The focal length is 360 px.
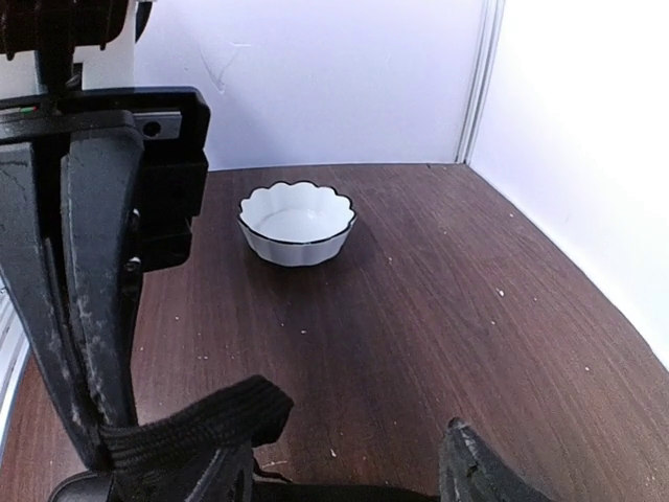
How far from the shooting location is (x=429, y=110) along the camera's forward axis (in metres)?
0.681

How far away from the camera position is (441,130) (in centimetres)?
71.8

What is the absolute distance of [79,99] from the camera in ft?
0.263

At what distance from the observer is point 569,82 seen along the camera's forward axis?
17.66 inches

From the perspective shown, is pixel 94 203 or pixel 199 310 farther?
pixel 199 310

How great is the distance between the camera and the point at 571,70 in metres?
0.439

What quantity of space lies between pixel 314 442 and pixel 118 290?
222 mm

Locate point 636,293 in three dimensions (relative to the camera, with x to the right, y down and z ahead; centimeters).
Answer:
(41.4, 6.2, 37.2)

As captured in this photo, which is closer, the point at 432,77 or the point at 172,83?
the point at 172,83

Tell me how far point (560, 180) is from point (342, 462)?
530 mm

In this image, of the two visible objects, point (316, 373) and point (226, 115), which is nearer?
point (316, 373)

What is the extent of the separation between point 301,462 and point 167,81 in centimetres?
58.7

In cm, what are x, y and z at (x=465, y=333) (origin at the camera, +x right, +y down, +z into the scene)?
(12.8, 8.6, 34.0)

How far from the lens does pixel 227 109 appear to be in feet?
1.873

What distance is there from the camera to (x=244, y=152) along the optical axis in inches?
24.57

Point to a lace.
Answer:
[199, 424]

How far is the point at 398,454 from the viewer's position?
0.235 metres

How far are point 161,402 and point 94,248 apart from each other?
24.0 centimetres
